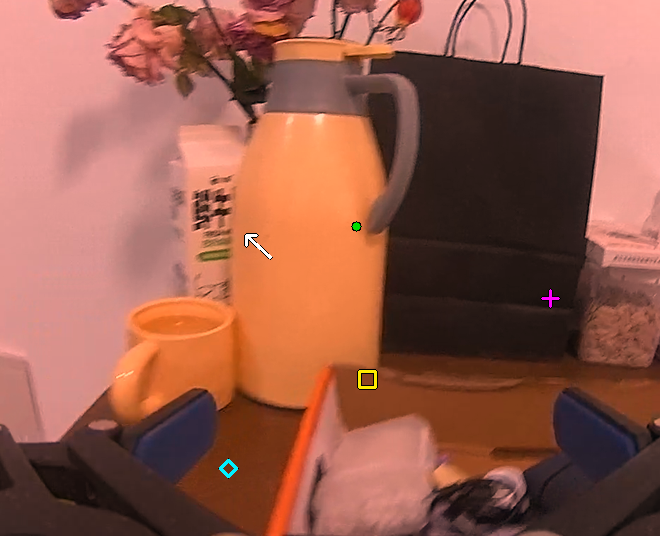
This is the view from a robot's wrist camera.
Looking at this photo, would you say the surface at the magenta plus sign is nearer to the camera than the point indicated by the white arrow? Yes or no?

no

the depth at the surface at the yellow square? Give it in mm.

about 384 mm

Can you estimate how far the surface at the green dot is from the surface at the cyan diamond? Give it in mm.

about 213 mm

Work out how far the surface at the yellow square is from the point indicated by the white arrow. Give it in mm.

about 154 mm

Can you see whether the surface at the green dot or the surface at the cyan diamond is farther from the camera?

the surface at the green dot

